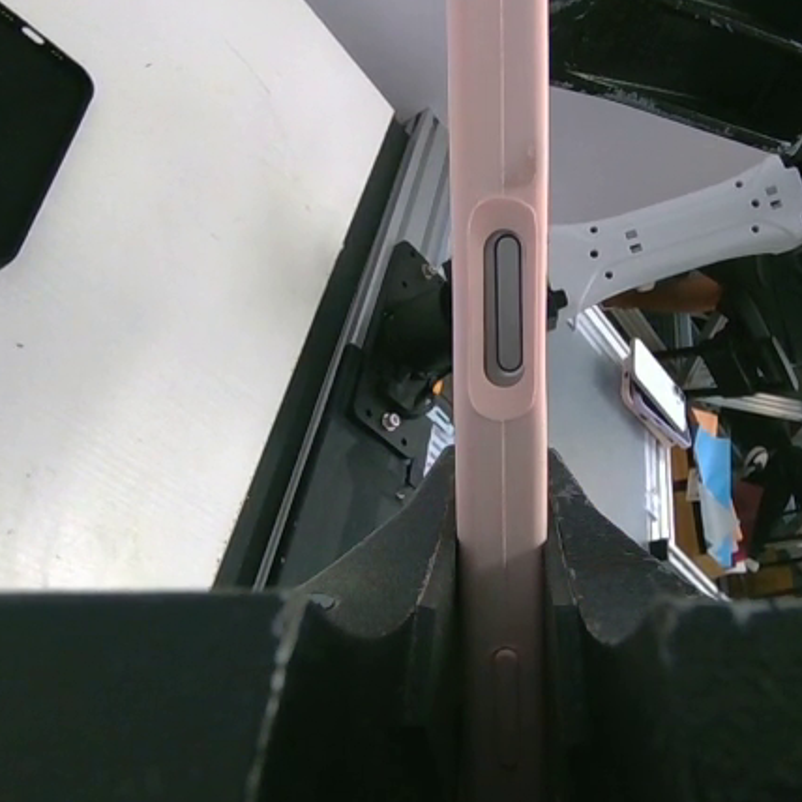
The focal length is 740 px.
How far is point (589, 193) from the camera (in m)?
0.862
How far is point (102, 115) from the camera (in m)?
0.433
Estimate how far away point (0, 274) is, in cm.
35.4
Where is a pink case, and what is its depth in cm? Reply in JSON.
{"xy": [497, 141], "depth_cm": 8.9}
